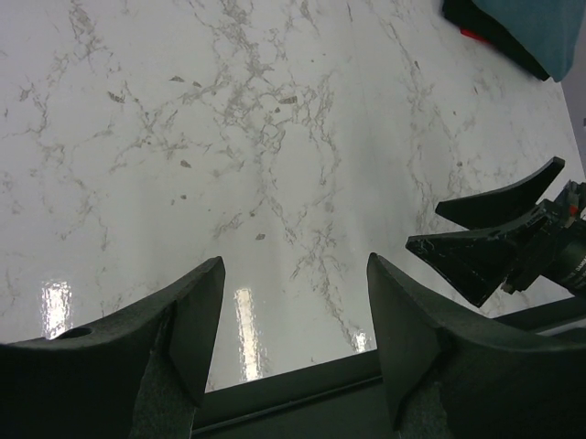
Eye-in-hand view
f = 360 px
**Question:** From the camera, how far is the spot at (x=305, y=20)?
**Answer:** 46 cm, roughly.

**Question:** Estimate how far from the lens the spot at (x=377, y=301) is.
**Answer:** The spot at (x=377, y=301) sits about 13 cm away.

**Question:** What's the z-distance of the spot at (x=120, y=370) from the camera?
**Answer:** Its depth is about 6 cm.

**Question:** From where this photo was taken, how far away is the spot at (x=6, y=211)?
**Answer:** Roughly 28 cm from the viewpoint.

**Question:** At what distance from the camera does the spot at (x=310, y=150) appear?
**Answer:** I'd estimate 42 cm.

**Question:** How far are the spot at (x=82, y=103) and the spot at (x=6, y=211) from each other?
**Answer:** Roughly 11 cm.

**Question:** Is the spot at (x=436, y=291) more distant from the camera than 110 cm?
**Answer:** no

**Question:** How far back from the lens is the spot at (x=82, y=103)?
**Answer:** I'd estimate 32 cm.

